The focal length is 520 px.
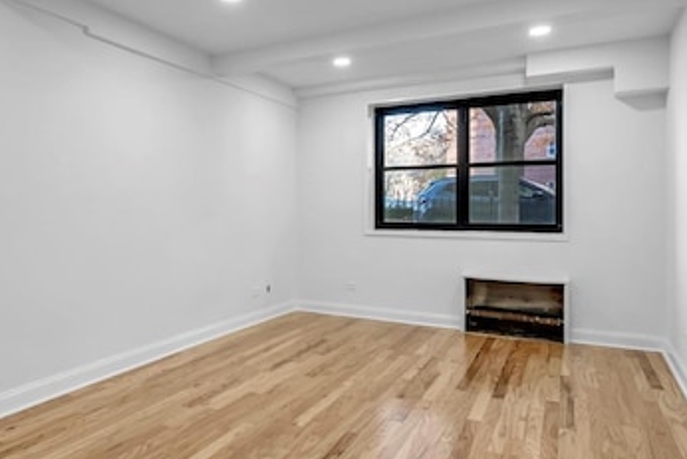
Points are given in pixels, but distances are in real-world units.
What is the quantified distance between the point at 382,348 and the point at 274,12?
2934 millimetres

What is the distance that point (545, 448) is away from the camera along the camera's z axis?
9.78 feet

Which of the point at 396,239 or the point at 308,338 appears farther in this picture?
the point at 396,239

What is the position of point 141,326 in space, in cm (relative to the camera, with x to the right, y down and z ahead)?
(-163, 78, 398)

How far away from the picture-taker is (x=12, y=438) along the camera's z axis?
2.60 m

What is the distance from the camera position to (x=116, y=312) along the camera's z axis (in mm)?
3726

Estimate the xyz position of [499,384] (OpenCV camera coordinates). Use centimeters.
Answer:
(102, 107, 398)

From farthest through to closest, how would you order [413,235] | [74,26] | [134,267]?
[413,235] > [134,267] > [74,26]

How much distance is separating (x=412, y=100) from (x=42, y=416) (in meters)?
4.67

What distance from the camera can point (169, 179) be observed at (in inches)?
169

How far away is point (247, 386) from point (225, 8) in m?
2.70

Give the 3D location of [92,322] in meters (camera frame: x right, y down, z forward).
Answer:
(-1.81, 0.67, 3.51)

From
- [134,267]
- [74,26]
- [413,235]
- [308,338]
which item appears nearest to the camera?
[74,26]

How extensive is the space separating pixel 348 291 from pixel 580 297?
7.42 feet

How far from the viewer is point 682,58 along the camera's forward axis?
427cm

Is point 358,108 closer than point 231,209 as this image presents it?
No

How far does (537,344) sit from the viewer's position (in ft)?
17.0

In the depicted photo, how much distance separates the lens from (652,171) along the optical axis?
17.0ft

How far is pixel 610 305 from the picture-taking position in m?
5.32

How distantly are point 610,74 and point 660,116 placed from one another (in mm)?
540

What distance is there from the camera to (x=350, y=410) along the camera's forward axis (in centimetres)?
331

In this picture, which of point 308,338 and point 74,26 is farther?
point 308,338

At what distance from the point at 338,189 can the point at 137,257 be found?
9.31 ft
